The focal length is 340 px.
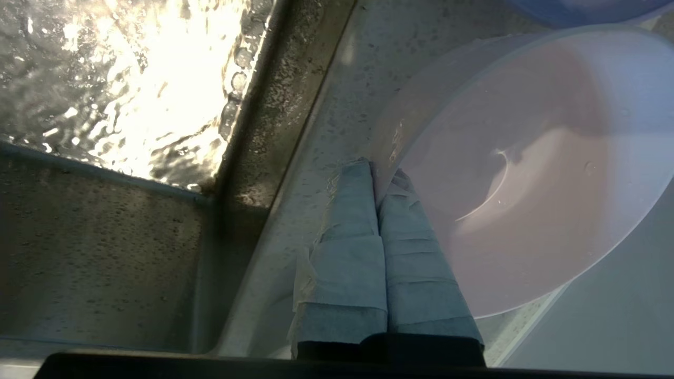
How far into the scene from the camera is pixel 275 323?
0.704 ft

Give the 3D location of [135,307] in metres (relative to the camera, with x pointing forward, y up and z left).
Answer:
(0.264, -0.092, 0.160)

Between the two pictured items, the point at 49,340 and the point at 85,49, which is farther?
the point at 85,49

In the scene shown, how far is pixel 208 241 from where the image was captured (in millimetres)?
350

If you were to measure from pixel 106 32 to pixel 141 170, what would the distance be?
140mm

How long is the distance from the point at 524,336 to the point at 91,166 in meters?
0.438

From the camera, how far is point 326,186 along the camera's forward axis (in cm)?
18.7

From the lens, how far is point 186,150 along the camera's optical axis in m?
0.377

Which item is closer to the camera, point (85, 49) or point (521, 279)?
point (521, 279)

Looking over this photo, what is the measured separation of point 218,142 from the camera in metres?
0.382

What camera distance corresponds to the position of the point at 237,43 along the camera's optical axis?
0.348 metres

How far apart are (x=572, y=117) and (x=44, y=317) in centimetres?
34.7

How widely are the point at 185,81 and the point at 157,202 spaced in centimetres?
13.5

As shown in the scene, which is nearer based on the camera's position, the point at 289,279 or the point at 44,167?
the point at 289,279

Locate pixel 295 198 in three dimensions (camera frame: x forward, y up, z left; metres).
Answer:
(0.186, -0.004, 0.024)

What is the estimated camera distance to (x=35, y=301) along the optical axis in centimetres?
23.8

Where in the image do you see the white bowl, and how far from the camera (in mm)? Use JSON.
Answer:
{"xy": [526, 173], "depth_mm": 188}

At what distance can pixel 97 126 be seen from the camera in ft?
1.144
